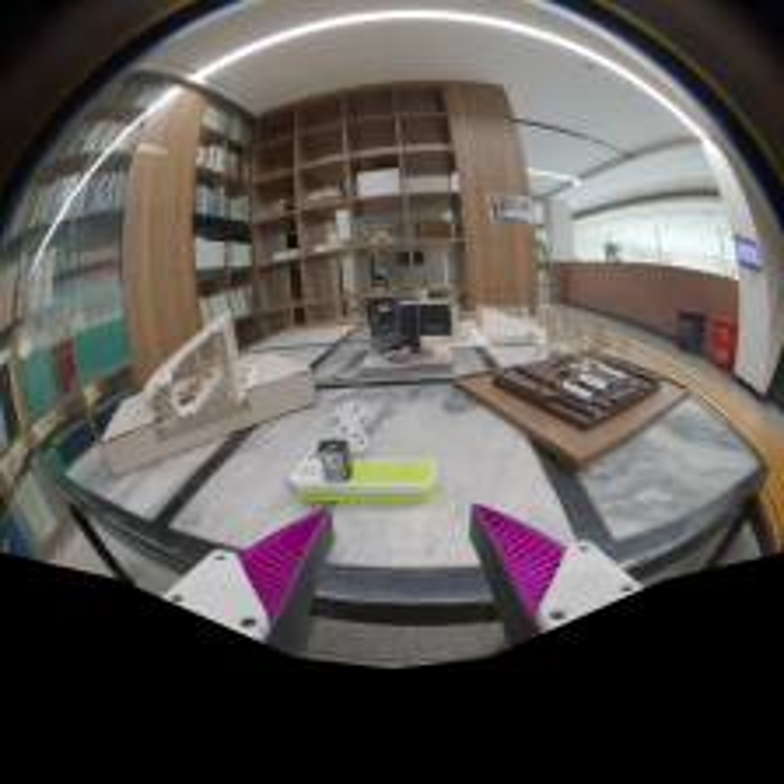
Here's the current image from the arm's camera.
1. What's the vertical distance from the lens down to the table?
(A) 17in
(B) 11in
B
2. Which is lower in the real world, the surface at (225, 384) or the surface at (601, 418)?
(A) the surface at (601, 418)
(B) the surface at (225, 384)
A
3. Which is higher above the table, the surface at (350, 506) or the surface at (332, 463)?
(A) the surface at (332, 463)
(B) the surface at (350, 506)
A
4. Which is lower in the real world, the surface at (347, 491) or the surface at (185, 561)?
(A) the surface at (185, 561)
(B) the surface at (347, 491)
A
